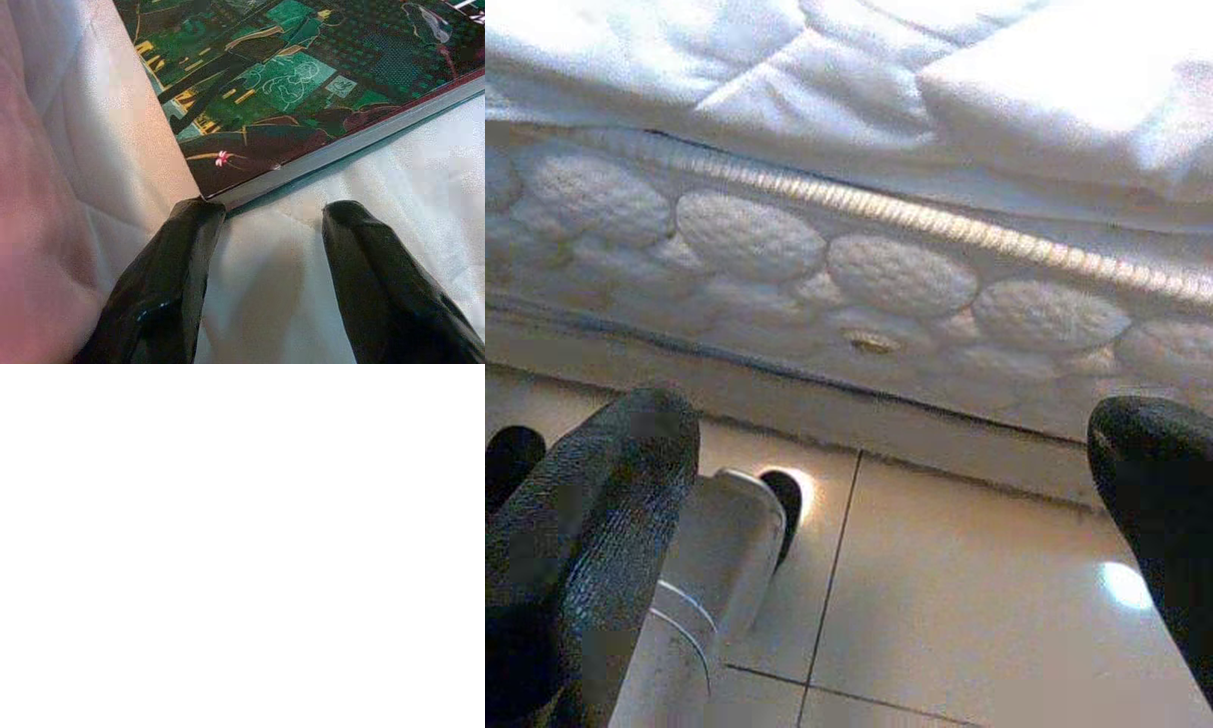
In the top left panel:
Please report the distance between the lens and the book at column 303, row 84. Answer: Roughly 113 mm.
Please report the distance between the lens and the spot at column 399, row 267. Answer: Roughly 64 mm.
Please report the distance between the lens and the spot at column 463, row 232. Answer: Roughly 109 mm.
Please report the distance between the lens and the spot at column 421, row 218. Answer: Roughly 113 mm.
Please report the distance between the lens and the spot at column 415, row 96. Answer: Roughly 107 mm.
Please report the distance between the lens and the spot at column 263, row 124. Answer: Roughly 105 mm.
